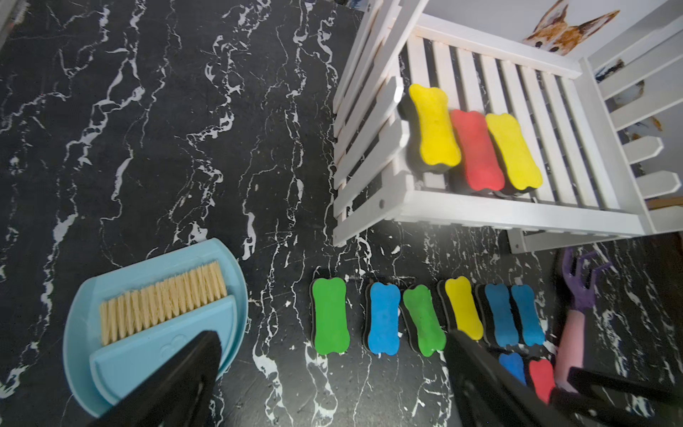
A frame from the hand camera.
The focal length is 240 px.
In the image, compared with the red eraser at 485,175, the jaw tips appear lower.
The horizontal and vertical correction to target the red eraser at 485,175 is 11.9 cm to the right and 2.5 cm up.
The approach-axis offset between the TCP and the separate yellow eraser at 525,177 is 12.7 cm.
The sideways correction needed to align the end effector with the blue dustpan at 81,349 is 21.9 cm to the left.
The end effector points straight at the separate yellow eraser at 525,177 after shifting 16.0 cm to the right and 2.0 cm up.
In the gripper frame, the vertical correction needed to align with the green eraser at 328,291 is 10.8 cm down.
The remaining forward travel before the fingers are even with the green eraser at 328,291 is 13.5 cm.
